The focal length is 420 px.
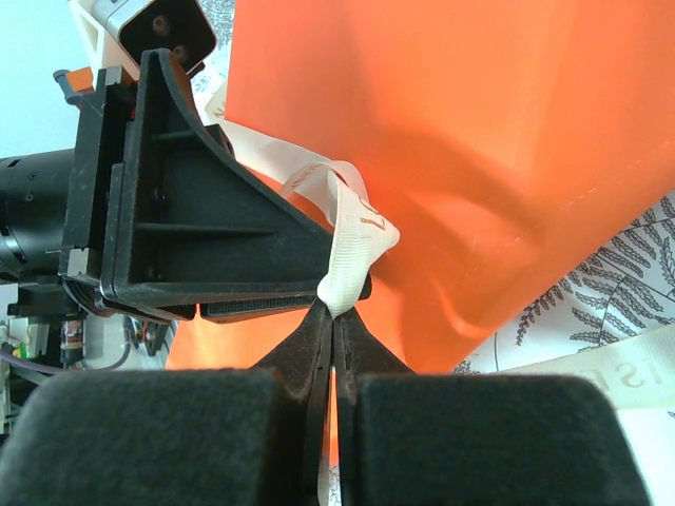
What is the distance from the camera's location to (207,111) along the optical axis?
0.411 metres

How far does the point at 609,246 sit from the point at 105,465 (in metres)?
0.167

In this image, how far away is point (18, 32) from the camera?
573 mm

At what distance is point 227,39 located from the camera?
383 millimetres

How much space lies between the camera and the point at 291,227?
15.1 centimetres

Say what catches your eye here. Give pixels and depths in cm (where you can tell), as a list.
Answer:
- orange paper (422,138)
- ribbon (353,226): 14.4 cm

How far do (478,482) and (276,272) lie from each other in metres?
0.123

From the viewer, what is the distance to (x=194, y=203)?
6.17 inches

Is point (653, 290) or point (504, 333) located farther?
point (504, 333)

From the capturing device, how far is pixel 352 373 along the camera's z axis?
78 mm

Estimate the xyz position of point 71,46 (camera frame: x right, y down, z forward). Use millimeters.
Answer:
(-405, -308, 619)

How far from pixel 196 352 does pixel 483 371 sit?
0.672 feet

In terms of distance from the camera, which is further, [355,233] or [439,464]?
[355,233]

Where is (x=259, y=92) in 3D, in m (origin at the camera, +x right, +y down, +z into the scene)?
(-0.047, -0.094, 0.245)

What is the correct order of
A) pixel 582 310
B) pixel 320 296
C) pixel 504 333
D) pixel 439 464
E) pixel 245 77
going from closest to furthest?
pixel 439 464
pixel 320 296
pixel 582 310
pixel 504 333
pixel 245 77

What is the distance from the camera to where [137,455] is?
30mm

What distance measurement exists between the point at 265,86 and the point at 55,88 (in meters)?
0.586

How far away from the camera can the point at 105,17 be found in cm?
18.2
